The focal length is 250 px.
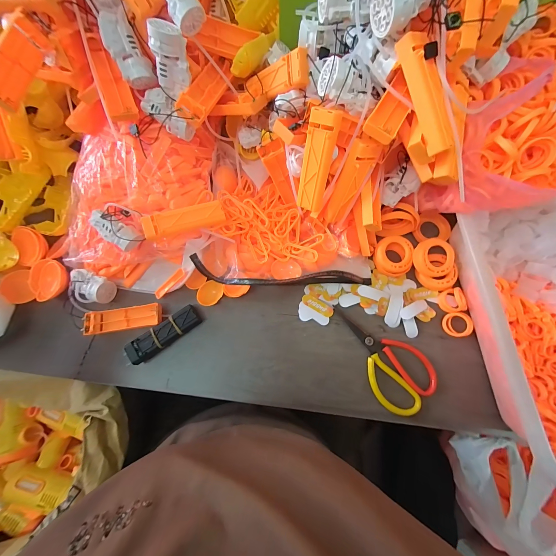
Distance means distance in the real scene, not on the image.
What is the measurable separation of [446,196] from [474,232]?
6.1 cm

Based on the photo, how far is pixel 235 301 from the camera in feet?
1.294

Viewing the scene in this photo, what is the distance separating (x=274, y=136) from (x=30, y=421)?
67.3cm

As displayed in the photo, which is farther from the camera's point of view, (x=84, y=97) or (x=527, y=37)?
(x=84, y=97)

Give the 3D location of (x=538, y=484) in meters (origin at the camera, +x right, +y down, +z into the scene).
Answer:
(0.379, 0.301, 0.359)

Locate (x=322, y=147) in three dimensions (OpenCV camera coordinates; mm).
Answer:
(50, -145, 275)

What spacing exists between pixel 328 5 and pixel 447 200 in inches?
9.98

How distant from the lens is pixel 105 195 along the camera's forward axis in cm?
36.1

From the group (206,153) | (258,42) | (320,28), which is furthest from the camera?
(206,153)

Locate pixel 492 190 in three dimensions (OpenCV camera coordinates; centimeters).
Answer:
(24.5, -10.0, 28.3)

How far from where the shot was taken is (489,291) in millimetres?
298

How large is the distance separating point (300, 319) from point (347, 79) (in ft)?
0.992

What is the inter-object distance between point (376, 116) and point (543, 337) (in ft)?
1.116

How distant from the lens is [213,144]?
393 millimetres

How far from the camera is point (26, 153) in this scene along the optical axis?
0.376 metres

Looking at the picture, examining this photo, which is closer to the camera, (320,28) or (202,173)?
(320,28)

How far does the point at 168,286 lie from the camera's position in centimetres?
38.9

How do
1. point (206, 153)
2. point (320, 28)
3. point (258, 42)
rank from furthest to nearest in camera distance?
point (206, 153) > point (258, 42) > point (320, 28)

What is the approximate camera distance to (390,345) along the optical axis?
36.7 centimetres

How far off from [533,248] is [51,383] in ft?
2.460

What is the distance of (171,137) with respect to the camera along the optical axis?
1.142 ft

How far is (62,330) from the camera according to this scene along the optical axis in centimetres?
37.7

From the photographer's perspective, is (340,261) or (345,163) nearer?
(345,163)
